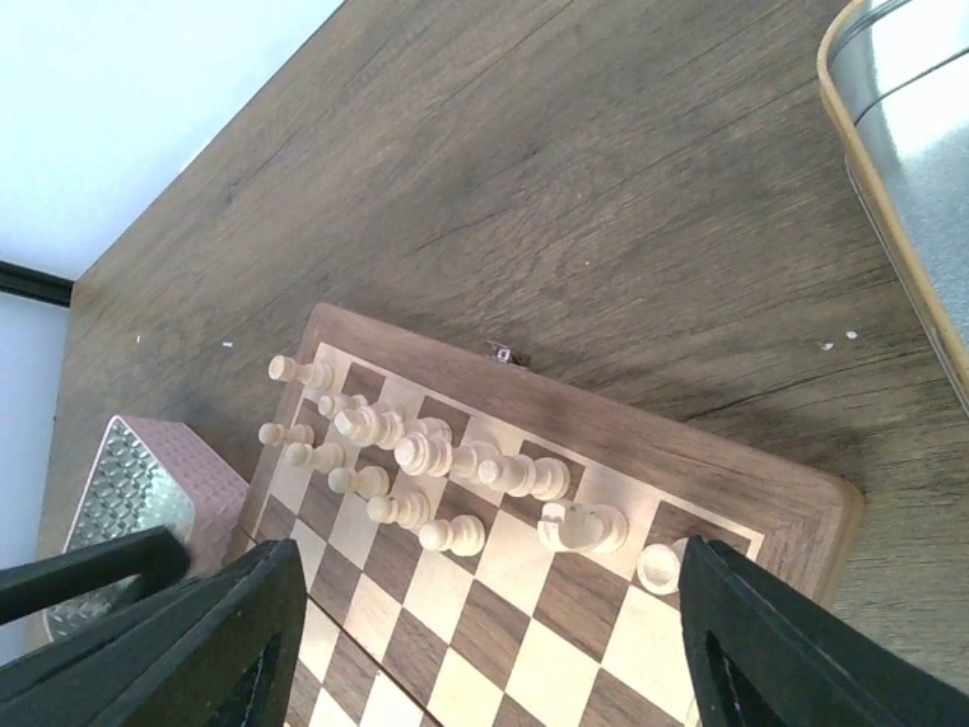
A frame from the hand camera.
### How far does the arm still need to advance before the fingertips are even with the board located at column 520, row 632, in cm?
8.6 centimeters.

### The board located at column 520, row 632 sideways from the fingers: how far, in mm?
Right 12 millimeters.

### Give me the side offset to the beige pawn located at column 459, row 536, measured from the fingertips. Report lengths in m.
Left 0.012 meters.

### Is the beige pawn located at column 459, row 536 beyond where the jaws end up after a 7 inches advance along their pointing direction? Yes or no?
No.

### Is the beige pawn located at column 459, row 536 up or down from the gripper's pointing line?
Down.

